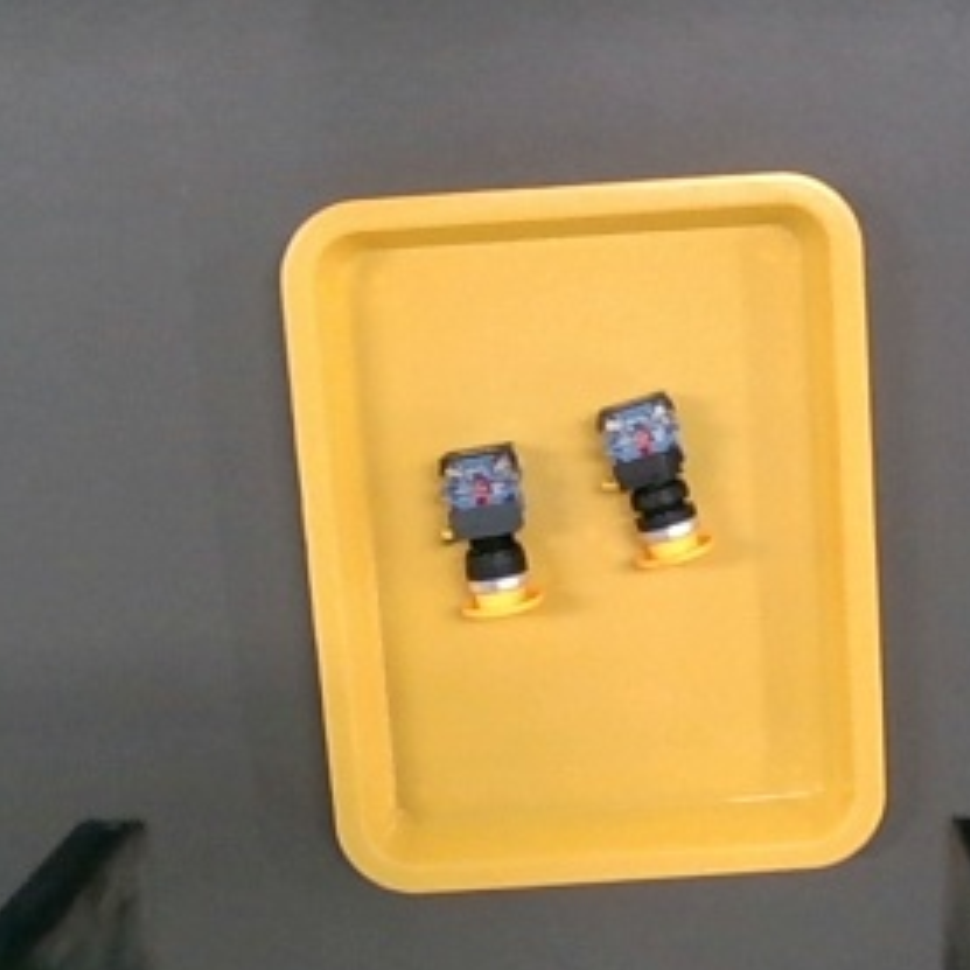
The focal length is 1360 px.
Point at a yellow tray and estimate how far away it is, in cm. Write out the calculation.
Location: (677, 719)
Edges: (567, 190), (611, 875)
Size in pixels = √((611 − 567)² + (875 − 190)²) = 686 px
Actual size ≈ 33.3 cm
Depth = focal length × actual size / size in pixels = 1360 × 33.3 / 686 = 66.0 cm
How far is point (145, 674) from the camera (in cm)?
67.7
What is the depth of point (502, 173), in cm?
64.5
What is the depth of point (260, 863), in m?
0.689
